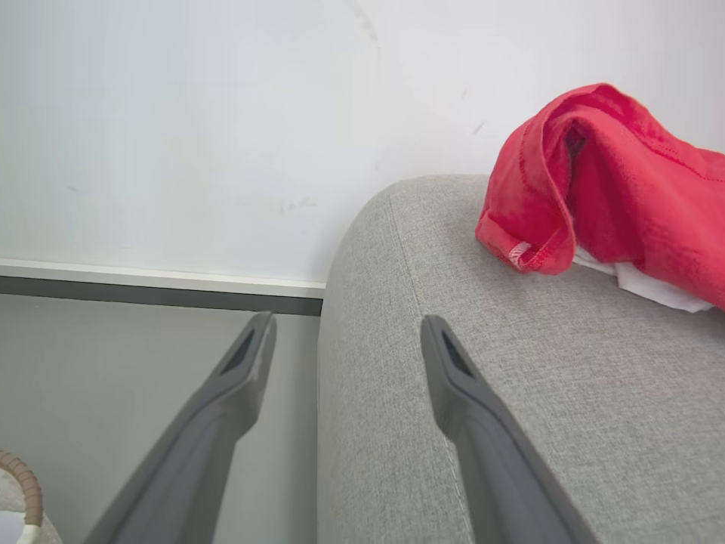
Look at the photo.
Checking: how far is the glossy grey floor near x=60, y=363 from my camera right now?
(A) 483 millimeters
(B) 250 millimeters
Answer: A
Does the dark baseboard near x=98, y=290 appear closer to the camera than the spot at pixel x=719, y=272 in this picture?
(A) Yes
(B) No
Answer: B
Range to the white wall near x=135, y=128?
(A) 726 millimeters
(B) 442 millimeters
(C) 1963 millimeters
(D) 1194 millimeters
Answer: B
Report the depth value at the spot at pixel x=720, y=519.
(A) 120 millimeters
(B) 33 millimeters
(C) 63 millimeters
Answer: A
